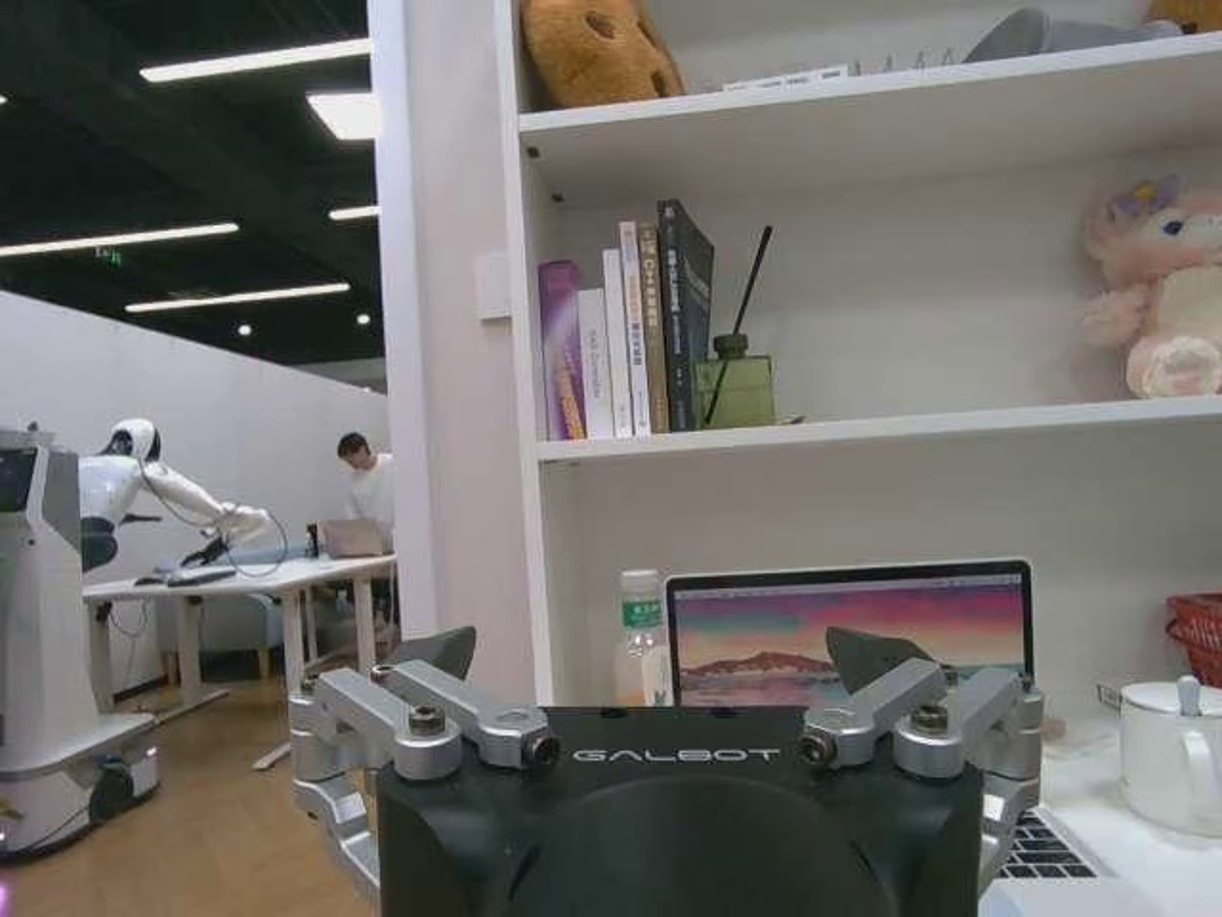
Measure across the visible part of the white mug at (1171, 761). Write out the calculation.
Real size ≈ 11.1 cm
Opposite edges: (1171, 682), (1171, 826)
Size in the image = 826 − 682 = 144 px
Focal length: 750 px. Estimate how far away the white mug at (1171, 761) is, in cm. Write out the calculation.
Distance from the camera = focal length × real size / size in the image = 750 × 11.1 / 144 = 57.8 cm
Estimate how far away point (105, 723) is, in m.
2.608
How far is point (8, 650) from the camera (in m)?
2.271
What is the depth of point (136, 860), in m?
2.182
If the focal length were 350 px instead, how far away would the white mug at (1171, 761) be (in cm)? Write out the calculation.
Distance from the camera = focal length × real size / size in the image = 350 × 11.1 / 144 = 27.0 cm
